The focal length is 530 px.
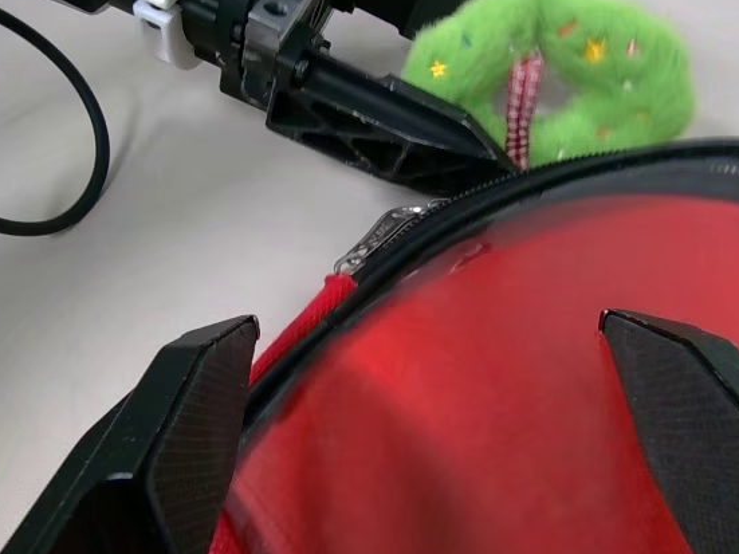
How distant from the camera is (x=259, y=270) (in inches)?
6.56

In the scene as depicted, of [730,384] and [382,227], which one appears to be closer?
[730,384]

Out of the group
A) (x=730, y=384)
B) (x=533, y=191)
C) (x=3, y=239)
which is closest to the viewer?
(x=730, y=384)

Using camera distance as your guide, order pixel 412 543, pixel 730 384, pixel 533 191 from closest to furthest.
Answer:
1. pixel 730 384
2. pixel 412 543
3. pixel 533 191

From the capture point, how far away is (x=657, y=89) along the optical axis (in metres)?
0.14

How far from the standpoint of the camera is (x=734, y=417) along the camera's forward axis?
65mm

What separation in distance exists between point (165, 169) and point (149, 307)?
0.217 ft

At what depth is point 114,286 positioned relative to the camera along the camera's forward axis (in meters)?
0.17

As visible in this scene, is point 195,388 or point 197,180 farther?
point 197,180

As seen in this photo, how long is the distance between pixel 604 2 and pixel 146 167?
16.9 cm

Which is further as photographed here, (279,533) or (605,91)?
(605,91)

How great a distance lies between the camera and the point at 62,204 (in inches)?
8.04

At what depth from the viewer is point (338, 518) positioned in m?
0.10

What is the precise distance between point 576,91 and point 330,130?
0.08m

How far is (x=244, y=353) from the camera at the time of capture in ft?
0.31

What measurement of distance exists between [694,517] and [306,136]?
0.14m

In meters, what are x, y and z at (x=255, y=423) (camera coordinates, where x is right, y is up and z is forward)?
(-0.023, -0.030, 0.107)

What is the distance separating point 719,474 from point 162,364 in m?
0.08

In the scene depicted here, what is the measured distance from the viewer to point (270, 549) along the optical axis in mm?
93

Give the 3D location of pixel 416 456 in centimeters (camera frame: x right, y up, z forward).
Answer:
(0.9, -3.5, 10.0)

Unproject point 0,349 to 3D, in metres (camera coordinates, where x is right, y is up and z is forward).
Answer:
(-0.117, -0.023, 0.166)

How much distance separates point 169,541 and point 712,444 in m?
0.07

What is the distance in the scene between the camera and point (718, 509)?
2.72 inches
